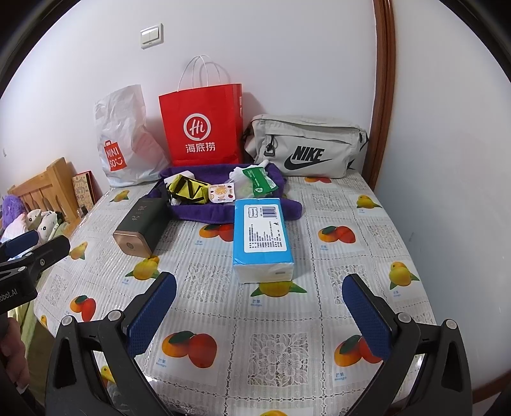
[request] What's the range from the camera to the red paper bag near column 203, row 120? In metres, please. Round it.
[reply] 0.50 m.
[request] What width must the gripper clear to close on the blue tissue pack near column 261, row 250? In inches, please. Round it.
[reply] 3 in.
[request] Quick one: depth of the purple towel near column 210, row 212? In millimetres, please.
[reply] 409 mm.
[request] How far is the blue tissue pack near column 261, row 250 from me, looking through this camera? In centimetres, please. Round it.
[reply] 29 cm.
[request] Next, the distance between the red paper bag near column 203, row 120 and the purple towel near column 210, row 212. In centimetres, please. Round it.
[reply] 29 cm.
